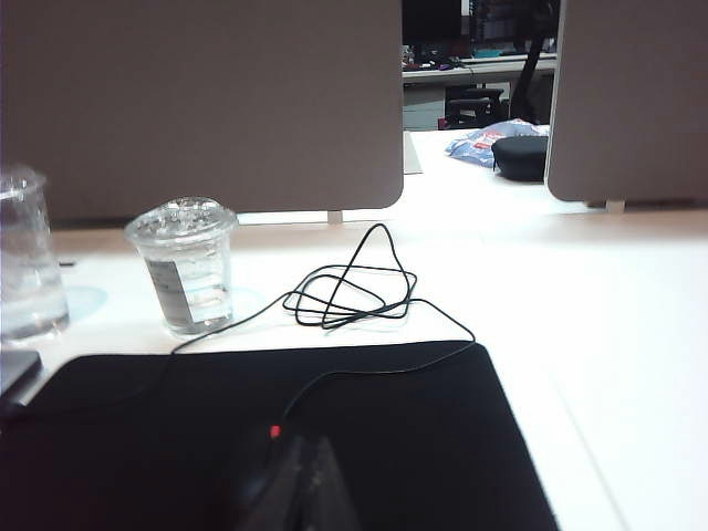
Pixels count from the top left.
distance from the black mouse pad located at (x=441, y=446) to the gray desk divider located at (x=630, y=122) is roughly 21.6 inches
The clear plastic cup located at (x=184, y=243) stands 4.4 inches high.
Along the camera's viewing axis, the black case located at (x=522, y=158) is 34.6 inches out.
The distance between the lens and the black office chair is 124.7 inches.
